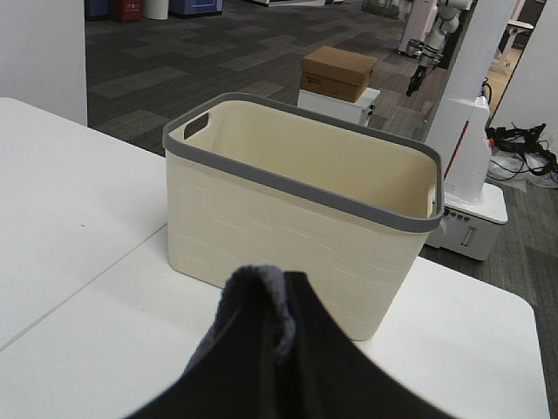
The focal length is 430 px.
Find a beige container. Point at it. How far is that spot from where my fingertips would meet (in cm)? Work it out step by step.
Where the fingertips would meet: pixel (277, 303), depth ~ 12.1 cm
Beige container: pixel (291, 188), depth ~ 48.4 cm
Forward = object depth - fingertip depth = 48.4 - 12.1 = 36.3 cm
Right of the fingertips ~ 1.6 cm
Down from the fingertips ~ -3.4 cm
Total distance = sqrt(forward**2 + right**2 + down**2) = sqrt(36.3**2 + 1.6**2 + (-3.4)**2) = 36.5 cm
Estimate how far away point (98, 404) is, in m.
0.44
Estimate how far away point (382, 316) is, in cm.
55.9
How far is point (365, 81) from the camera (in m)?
2.02
